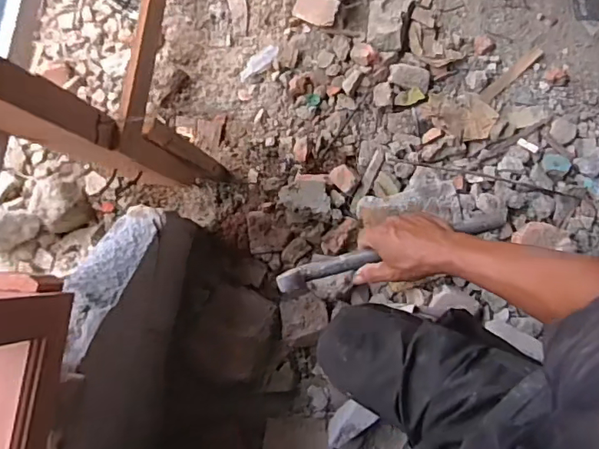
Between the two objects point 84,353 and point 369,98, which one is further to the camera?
point 369,98

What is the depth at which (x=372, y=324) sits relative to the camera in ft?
2.19

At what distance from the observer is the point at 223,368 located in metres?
1.16

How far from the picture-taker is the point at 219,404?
1.16 metres

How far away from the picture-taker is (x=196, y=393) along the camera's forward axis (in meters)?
1.15

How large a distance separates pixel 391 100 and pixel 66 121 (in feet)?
2.27

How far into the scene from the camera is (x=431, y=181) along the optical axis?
3.585 ft

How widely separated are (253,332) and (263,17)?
2.466ft

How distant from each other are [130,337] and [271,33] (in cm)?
75.3

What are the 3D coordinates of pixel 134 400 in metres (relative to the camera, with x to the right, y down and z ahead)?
(-0.279, 0.313, 1.020)

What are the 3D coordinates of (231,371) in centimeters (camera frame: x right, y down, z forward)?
(-12.9, 31.1, 115.5)

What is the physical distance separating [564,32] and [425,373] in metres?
0.99

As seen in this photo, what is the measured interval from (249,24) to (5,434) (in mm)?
966

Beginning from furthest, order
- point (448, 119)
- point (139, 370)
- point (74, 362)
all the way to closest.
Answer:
point (448, 119), point (139, 370), point (74, 362)

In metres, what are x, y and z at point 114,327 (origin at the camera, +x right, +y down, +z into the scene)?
(-0.278, 0.160, 0.901)

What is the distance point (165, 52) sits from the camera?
4.173 ft

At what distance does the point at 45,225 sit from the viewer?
48.34 inches

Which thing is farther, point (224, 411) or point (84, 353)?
point (224, 411)

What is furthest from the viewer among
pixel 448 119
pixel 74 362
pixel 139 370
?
pixel 448 119

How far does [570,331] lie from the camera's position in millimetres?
344

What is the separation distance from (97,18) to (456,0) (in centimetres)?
86.2

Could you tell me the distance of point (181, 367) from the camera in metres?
1.14

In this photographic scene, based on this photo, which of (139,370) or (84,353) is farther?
(139,370)
